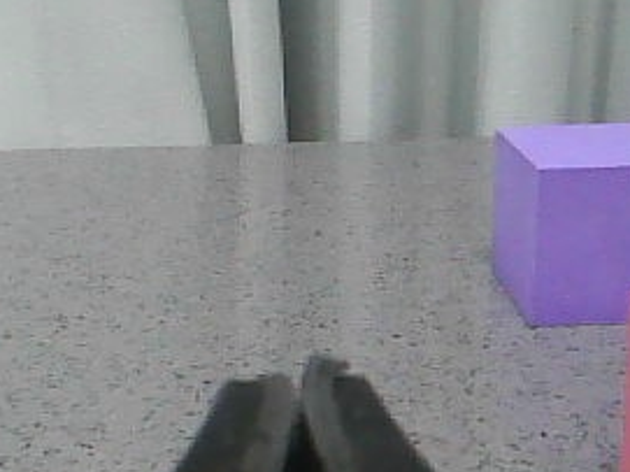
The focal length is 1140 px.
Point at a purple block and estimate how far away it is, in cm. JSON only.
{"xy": [598, 203], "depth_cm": 39.7}
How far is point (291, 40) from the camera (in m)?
0.67
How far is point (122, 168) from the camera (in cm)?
62.2
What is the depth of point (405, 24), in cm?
66.4
